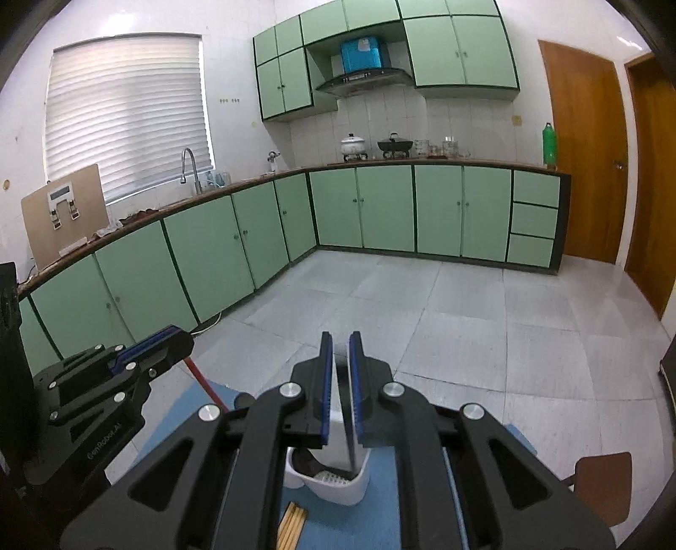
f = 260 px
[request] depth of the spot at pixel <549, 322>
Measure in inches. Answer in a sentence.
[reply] The camera sees the spot at pixel <549, 322> at a depth of 42.6 in.
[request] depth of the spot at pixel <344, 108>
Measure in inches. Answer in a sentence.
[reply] The camera sees the spot at pixel <344, 108> at a depth of 86.1 in.
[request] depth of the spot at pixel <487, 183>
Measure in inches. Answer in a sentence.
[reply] The camera sees the spot at pixel <487, 183> at a depth of 58.1 in.
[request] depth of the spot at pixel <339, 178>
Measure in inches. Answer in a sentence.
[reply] The camera sees the spot at pixel <339, 178> at a depth of 79.8 in.
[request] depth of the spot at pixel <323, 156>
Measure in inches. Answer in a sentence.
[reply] The camera sees the spot at pixel <323, 156> at a depth of 100.5 in.
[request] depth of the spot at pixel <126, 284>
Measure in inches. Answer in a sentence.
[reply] The camera sees the spot at pixel <126, 284> at a depth of 39.2 in.
